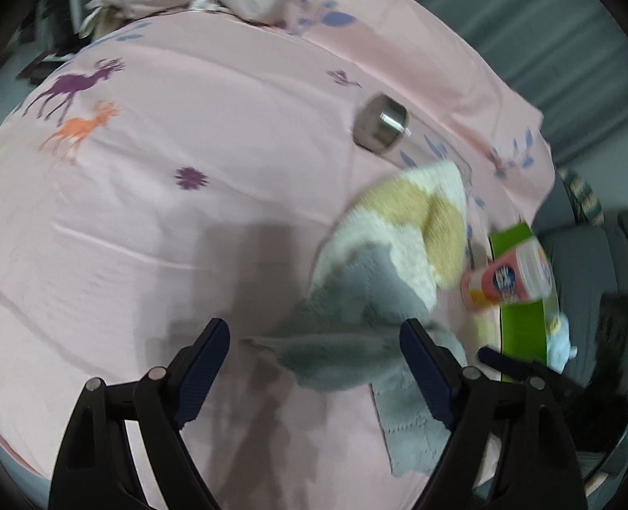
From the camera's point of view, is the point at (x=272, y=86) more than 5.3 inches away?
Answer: Yep
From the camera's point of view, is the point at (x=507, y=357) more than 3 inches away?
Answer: Yep
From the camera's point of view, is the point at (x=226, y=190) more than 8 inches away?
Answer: Nope
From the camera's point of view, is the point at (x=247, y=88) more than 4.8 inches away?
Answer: Yep
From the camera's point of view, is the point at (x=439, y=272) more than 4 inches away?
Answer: Yep
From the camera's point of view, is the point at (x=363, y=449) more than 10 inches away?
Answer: Nope
